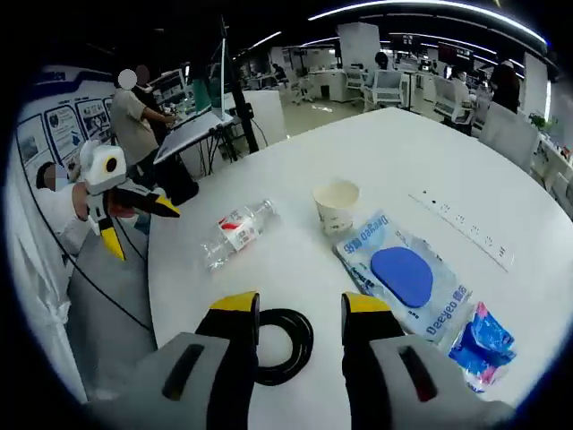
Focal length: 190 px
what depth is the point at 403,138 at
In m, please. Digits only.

0.533

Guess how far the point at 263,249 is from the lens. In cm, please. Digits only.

31.6

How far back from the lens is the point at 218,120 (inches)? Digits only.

18.9

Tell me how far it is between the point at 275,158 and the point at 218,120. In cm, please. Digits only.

21.0

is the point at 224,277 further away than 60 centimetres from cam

No

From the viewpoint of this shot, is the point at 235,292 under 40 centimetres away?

Yes

